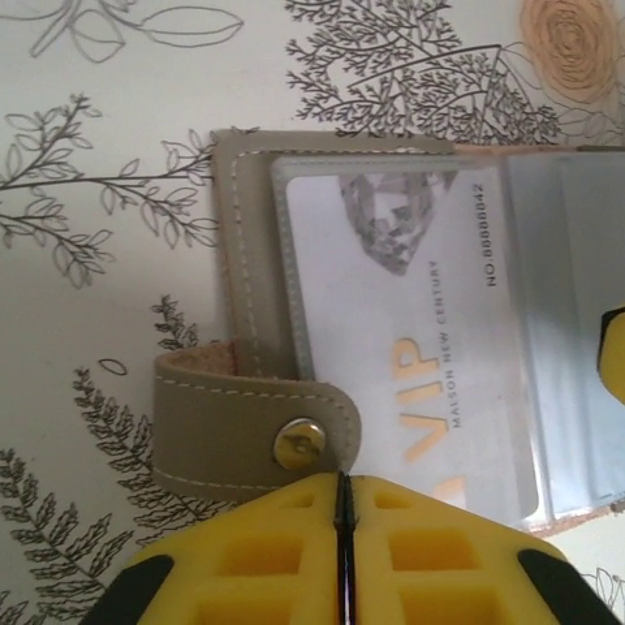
fingertips to the card holder at (591, 261) along approach axis: 63 mm.
fingertips to the pale VIP card at (409, 339) along approach axis: 29 mm.
side shift to align with the pale VIP card at (409, 339): Right by 14 mm.
the card holder at (591, 261) offset from gripper (L/R): Right by 69 mm.
